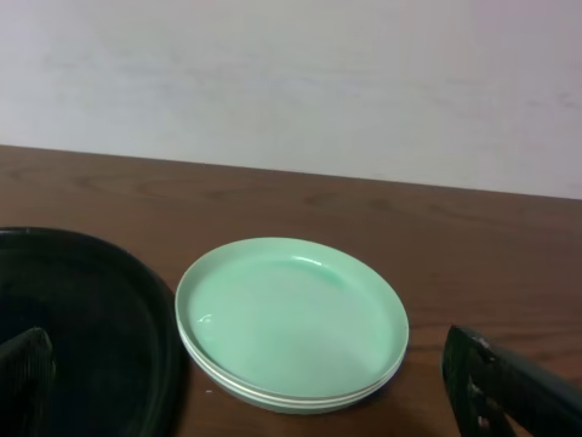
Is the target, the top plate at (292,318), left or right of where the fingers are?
right
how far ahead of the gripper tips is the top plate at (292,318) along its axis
approximately 19.6 centimetres
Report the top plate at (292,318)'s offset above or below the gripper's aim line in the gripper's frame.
down 14.6 centimetres
